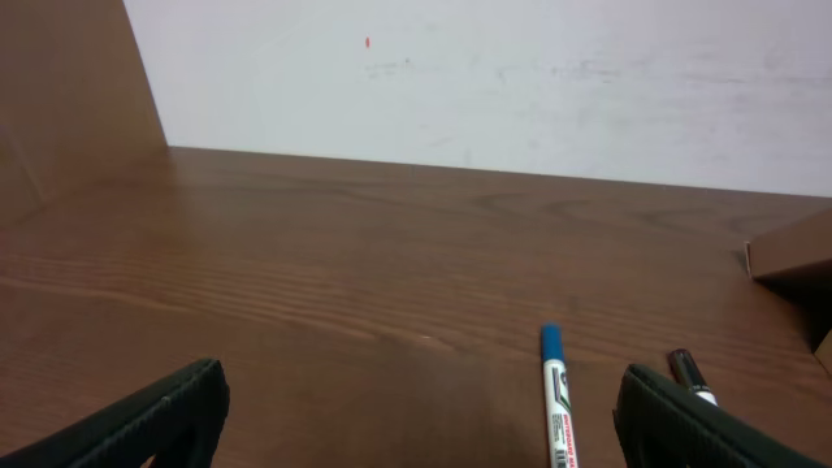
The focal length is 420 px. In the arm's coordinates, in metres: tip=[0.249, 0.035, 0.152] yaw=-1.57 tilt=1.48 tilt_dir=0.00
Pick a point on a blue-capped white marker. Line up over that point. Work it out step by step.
Blue-capped white marker: at (559, 408)
Spot straight below the gripper: below the picture
Gap right in the picture ~ 0.090 m
Gap up in the picture ~ 0.104 m
Picture right, in the arm's axes = (cos(yaw), sin(yaw)) = (cos(-1.57), sin(-1.57)) = (0.001, -1.000)
Picture up, in the arm's axes = (-sin(yaw), cos(yaw)) = (1.000, 0.001)
Move = gap right * picture right + gap up * picture up = 0.090 * (0.001, -1.000) + 0.104 * (1.000, 0.001) = (0.104, -0.090) m
Goal = tip + move = (0.249, 0.035) + (0.104, -0.090) = (0.353, -0.055) m
Length of the move = sqrt(0.104**2 + (-0.090)**2) = 0.138 m
Lined up already (within 0.02 m)? 0.138 >= 0.02, so no
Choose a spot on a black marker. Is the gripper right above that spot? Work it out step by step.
Black marker: at (683, 365)
Spot straight below the gripper: below the picture
Gap right in the picture ~ 0.190 m
Gap up in the picture ~ 0.143 m
Picture right, in the arm's axes = (cos(yaw), sin(yaw)) = (cos(-1.57), sin(-1.57)) = (0.001, -1.000)
Picture up, in the arm's axes = (-sin(yaw), cos(yaw)) = (1.000, 0.001)
Move = gap right * picture right + gap up * picture up = 0.190 * (0.001, -1.000) + 0.143 * (1.000, 0.001) = (0.143, -0.190) m
Goal = tip + move = (0.249, 0.035) + (0.143, -0.190) = (0.392, -0.155) m
Length of the move = sqrt(0.143**2 + (-0.190)**2) = 0.238 m
Lined up (within 0.02 m)? 0.238 >= 0.02, so no
